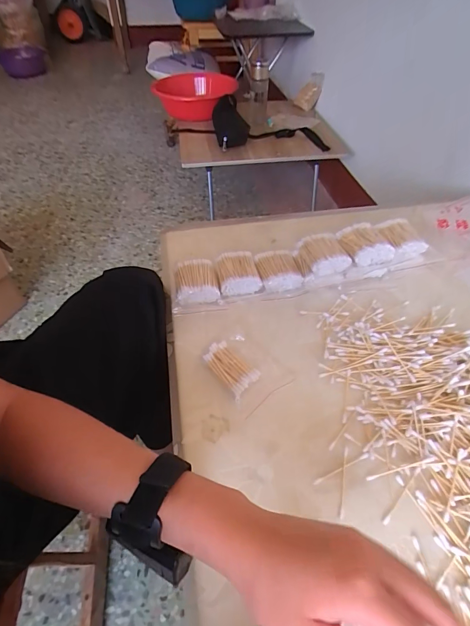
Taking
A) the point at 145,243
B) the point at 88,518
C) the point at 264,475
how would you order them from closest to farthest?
the point at 264,475 < the point at 88,518 < the point at 145,243

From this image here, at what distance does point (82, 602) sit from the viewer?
582mm

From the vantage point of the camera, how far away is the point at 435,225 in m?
0.629

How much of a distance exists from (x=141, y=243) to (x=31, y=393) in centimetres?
109.0

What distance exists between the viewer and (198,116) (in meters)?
1.466

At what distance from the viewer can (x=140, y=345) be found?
19.43 inches

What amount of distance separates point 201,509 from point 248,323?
281mm

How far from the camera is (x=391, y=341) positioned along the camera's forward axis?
448mm

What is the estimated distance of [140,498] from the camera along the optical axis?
0.232 metres

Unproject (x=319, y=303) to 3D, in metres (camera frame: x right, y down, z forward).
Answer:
(0.123, -0.013, 0.512)

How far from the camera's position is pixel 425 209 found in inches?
26.30

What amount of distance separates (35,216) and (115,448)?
146.1 cm

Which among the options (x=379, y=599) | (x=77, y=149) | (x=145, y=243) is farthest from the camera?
(x=77, y=149)

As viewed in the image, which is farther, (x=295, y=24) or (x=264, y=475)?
(x=295, y=24)

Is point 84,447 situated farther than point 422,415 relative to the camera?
No

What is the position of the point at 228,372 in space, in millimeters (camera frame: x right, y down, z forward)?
(-8, 72, 423)

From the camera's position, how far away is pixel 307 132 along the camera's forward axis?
1327mm

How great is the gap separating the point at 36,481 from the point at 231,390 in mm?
209

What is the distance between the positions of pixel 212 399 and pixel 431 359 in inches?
10.37

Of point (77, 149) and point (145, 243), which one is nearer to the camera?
point (145, 243)

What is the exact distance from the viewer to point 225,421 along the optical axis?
39.1 centimetres

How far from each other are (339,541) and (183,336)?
31.3 cm

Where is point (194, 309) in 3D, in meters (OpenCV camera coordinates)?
(-0.057, -0.005, 0.492)
